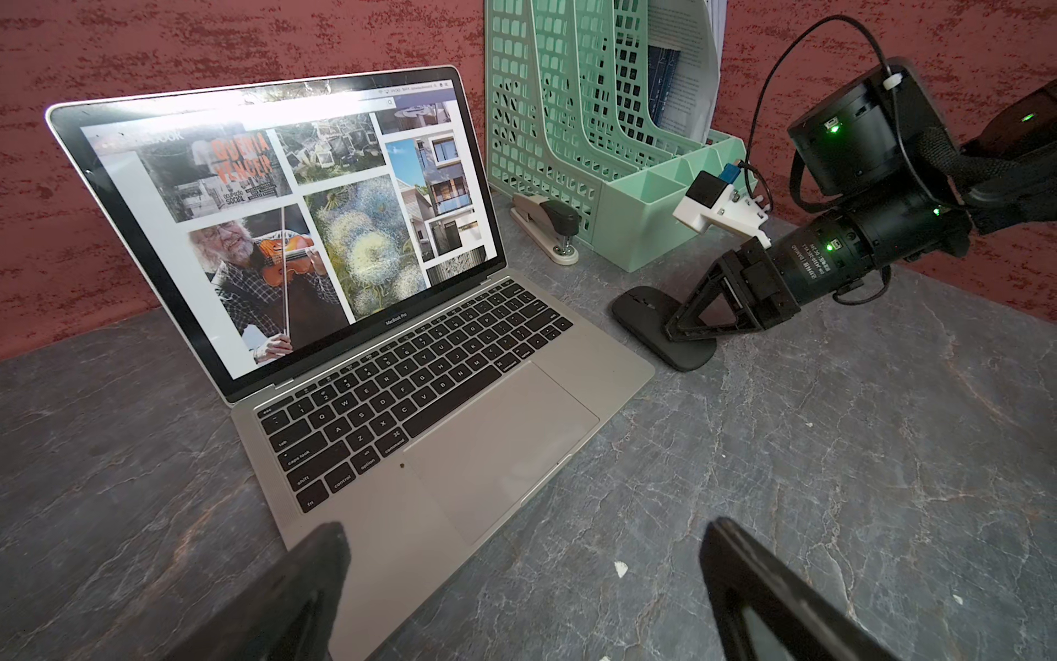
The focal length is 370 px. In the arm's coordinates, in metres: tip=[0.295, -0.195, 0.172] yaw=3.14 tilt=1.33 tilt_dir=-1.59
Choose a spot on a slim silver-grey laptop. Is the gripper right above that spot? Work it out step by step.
Slim silver-grey laptop: pixel (416, 384)
Spot straight below the gripper: below the picture
Gap right in the picture ~ -0.088 m
Gap up in the picture ~ 0.180 m
Picture right, in the arm's axes = (cos(yaw), sin(yaw)) = (cos(3.14), sin(3.14)) = (-1.000, 0.002)
Picture up, in the arm's axes = (-sin(yaw), cos(yaw)) = (-0.002, -1.000)
Move = gap right * picture right + gap up * picture up = -0.088 * (-1.000, 0.002) + 0.180 * (-0.002, -1.000) = (0.088, -0.180) m
Goal = tip + move = (0.295, -0.195) + (0.088, -0.180) = (0.383, -0.375) m
Distance to move = sqrt(0.088**2 + (-0.180)**2) = 0.200 m
Lined up (within 0.02 m)? 0.200 >= 0.02, so no
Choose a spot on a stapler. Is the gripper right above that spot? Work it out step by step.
Stapler: pixel (545, 216)
Spot straight below the gripper: below the picture
Gap right in the picture ~ 0.034 m
Gap up in the picture ~ 0.426 m
Picture right, in the arm's axes = (cos(yaw), sin(yaw)) = (cos(3.14), sin(3.14)) = (-1.000, 0.002)
Picture up, in the arm's axes = (-sin(yaw), cos(yaw)) = (-0.002, -1.000)
Move = gap right * picture right + gap up * picture up = 0.034 * (-1.000, 0.002) + 0.426 * (-0.002, -1.000) = (-0.035, -0.426) m
Goal = tip + move = (0.295, -0.195) + (-0.035, -0.426) = (0.260, -0.621) m
Distance to move = sqrt((-0.035)**2 + (-0.426)**2) = 0.427 m
Lined up (within 0.02 m)? 0.427 >= 0.02, so no
